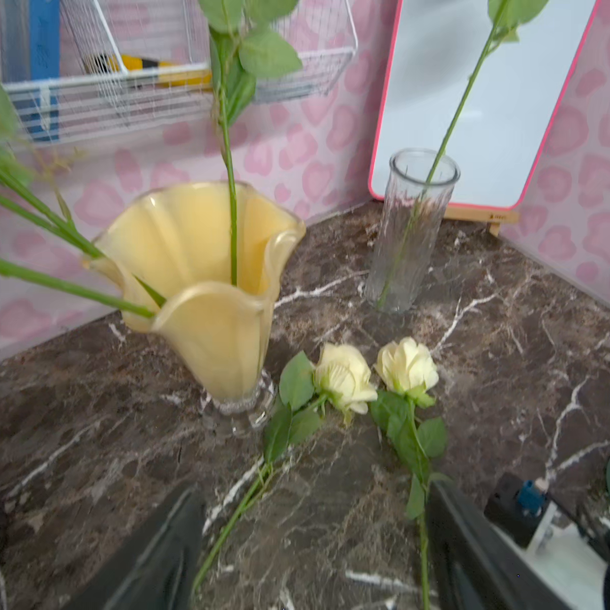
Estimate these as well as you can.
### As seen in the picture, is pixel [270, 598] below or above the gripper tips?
Below.

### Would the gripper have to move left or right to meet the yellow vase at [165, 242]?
Left.

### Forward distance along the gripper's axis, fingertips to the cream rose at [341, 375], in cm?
23.6 centimeters.

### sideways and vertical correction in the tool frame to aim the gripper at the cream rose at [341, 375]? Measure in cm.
Right by 2.9 centimeters, then down by 14.5 centimeters.

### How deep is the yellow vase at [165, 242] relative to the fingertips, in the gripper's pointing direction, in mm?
209 millimeters.

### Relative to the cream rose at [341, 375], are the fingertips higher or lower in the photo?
Lower.

